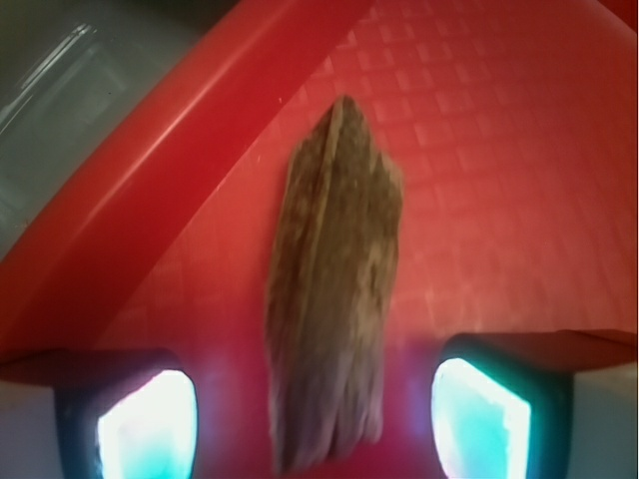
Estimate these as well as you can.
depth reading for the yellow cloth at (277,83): no yellow cloth in this image
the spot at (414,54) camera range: 9.0 cm
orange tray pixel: (499,149)
